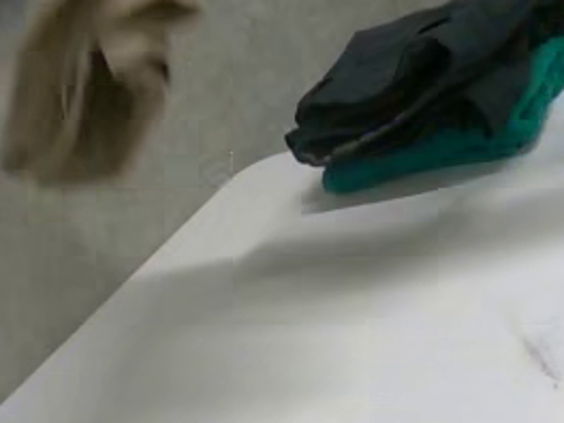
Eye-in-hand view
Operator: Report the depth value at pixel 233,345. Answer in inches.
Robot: About 24.3 inches
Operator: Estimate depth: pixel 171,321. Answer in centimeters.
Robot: About 71.3 centimeters
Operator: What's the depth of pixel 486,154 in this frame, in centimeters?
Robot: About 66.2 centimeters
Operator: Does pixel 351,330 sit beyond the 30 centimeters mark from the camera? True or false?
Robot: True
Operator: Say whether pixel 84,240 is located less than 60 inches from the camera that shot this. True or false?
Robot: True
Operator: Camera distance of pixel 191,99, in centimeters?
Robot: About 99.1 centimeters
